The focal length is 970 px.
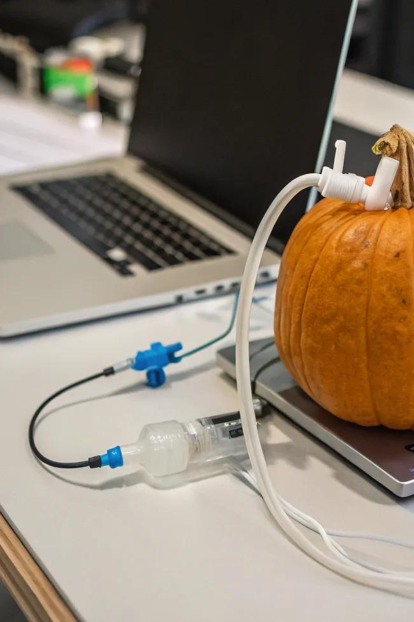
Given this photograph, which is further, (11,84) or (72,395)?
(11,84)

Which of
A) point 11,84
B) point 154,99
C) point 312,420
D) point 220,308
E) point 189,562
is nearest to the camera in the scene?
point 189,562

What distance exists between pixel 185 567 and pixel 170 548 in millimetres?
21

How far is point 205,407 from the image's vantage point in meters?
0.81

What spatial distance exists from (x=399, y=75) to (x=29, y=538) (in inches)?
92.5

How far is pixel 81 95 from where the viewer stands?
1556 millimetres

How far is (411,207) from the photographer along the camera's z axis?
28.4 inches

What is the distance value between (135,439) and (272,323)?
228 millimetres

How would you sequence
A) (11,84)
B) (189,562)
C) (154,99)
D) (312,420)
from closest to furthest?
(189,562), (312,420), (154,99), (11,84)

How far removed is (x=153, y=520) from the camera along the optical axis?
682 millimetres

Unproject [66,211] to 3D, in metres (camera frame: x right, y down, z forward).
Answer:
(-0.16, -0.12, 1.13)

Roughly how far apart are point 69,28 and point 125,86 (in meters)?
0.21

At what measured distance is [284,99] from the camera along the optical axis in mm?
994

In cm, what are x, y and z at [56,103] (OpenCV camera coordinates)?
(-24, -33, 157)

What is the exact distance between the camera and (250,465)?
741 mm

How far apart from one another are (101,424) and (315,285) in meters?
0.21

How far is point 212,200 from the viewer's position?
113 centimetres

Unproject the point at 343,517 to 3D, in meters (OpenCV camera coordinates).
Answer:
(0.10, 0.14, 0.68)

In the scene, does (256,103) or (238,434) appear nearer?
(238,434)

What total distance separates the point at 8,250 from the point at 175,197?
23 centimetres

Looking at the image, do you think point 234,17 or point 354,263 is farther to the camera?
point 234,17

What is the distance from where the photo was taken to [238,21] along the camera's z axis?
1075 millimetres

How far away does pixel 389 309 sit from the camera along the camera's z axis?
0.69 m
